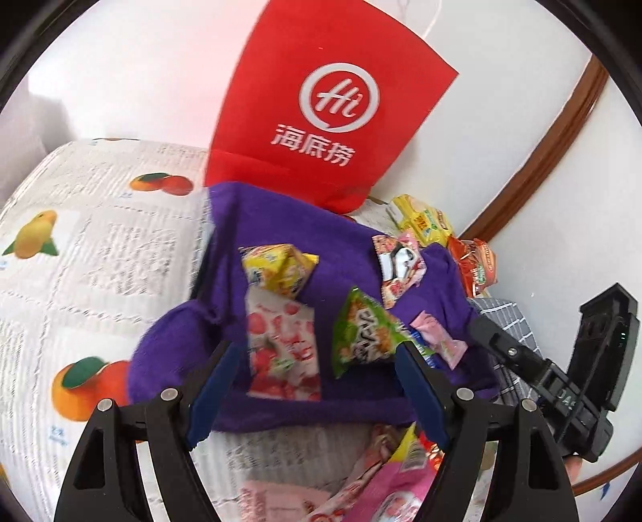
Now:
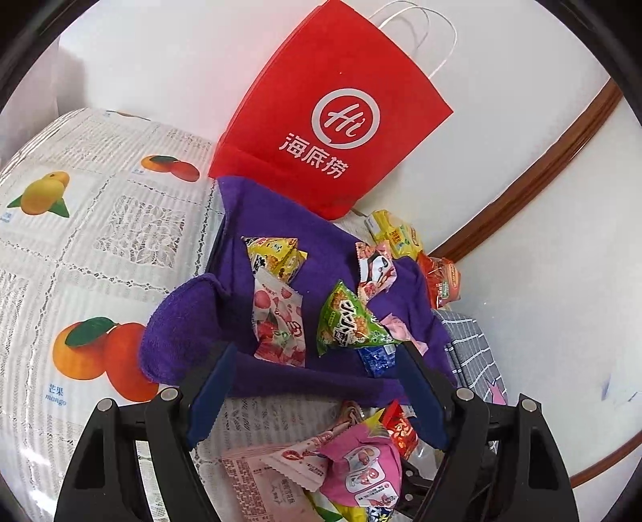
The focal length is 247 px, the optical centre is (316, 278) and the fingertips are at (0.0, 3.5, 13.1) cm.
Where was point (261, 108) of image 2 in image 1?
[242, 102]
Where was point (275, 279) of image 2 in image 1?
[275, 295]
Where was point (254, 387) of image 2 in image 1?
[251, 426]
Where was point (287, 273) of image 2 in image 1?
[288, 286]
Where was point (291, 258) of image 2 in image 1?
[290, 268]
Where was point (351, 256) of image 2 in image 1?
[371, 253]
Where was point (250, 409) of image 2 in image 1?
[256, 445]
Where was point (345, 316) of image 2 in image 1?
[364, 328]
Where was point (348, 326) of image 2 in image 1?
[368, 340]
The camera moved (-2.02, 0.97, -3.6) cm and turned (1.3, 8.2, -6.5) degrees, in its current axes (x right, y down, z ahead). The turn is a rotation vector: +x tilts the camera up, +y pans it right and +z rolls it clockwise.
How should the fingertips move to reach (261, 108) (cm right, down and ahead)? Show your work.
In image 1: (242, 102)
Lens distortion: noticeable, but triangulation still works here
Without the rotation = (242, 102) rotated by (-1.3, -8.2, 6.5) degrees = (225, 93)
Shift in x = 225 - 261 = -36 px
Pixels from centre = 225 - 316 = -91 px
Depth = (focal length * move right - pixels from centre * move ahead) / shift = (247 * (-2.02) - (-91) * (-3.6)) / (-36) = (-498.94 - 327.6) / (-36) = -826.54 / (-36) = 23.0 cm
Right of the camera ≈ -6.4 cm
Down from the camera ≈ -19.6 cm
From the fingertips = (right, down, depth) - fingertips = (-6.4, -19.6, 23.0) - (0.0, 3.5, 13.1) = (-6.4, -23.1, 9.9) cm
Between the fingers? no
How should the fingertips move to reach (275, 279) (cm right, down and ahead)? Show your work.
In image 1: (275, 295)
Lens distortion: small
Without the rotation = (275, 295) rotated by (-1.3, -8.2, 6.5) degrees = (235, 294)
Shift in x = 235 - 275 = -40 px
Pixels from centre = 235 - 316 = -81 px
Depth = (focal length * move right - pixels from centre * move ahead) / shift = (247 * (-2.02) - (-81) * (-3.6)) / (-40) = (-498.94 - 291.6) / (-40) = -790.54 / (-40) = 19.8 cm
Right of the camera = (x - centre x) * depth / focal length = (275 - 316) * 19.8 / 247 = -3.3 cm
Down from the camera = (y - centre y) * depth / focal length = (279 - 278) * 19.8 / 247 = 0.1 cm
From the fingertips = (right, down, depth) - fingertips = (-3.3, 0.1, 19.8) - (0.0, 3.5, 13.1) = (-3.3, -3.4, 6.7) cm
Between the fingers? no
